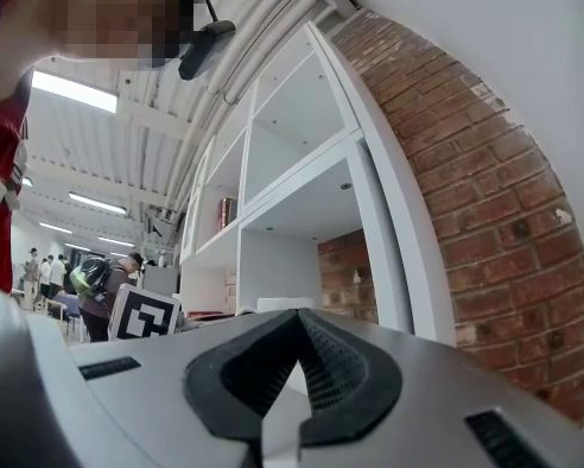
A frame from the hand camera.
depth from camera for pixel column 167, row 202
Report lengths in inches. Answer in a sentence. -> Pixel column 167, row 202 is at a depth of 99 inches.
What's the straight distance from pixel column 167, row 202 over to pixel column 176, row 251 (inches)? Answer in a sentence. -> A straight line from pixel column 167, row 202 to pixel column 176, row 251 would be 39 inches long.
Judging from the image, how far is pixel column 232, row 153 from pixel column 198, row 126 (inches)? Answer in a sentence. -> distance from pixel column 232, row 153 to pixel column 198, row 126 is roughly 49 inches
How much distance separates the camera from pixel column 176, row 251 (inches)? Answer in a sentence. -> Pixel column 176, row 251 has a depth from the camera of 120 inches.
